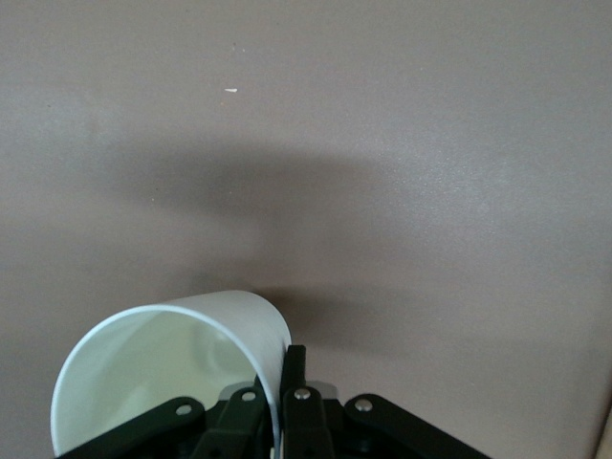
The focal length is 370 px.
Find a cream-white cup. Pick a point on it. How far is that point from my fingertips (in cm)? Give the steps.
Where the fingertips would meet: at (283, 365), depth ≈ 16.4 cm
Cream-white cup: at (192, 346), depth ≈ 19.6 cm
Ahead = object depth − fingertip depth = 19.6 − 16.4 = 3.2 cm
Right of the fingertips ≈ -5.1 cm
Down from the fingertips ≈ 0.2 cm
Distance = √(ahead² + right² + down²) = √(3.2² + (-5.1)² + 0.2²) = 6.0 cm
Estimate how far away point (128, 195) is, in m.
0.203
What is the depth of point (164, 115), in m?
0.196
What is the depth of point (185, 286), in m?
0.207
